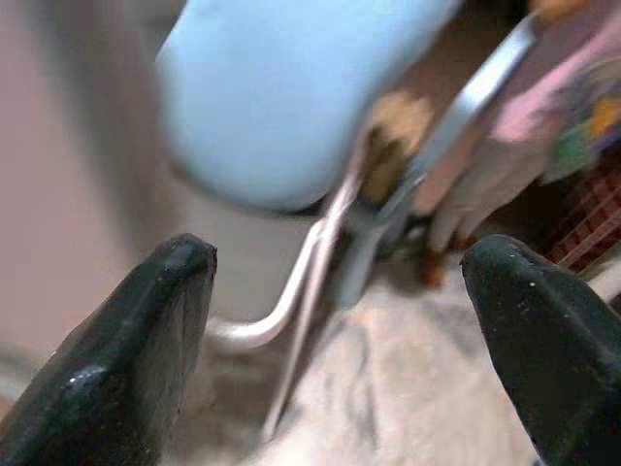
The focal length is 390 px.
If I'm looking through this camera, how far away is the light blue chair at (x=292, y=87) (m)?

about 0.455 meters

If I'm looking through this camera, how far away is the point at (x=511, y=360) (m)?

about 0.081 meters

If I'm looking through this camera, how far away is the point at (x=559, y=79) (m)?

about 0.598 meters

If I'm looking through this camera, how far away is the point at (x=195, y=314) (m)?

about 0.088 meters

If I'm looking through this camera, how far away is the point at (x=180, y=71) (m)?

about 0.501 meters

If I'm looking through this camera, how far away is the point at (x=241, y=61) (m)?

about 0.465 meters

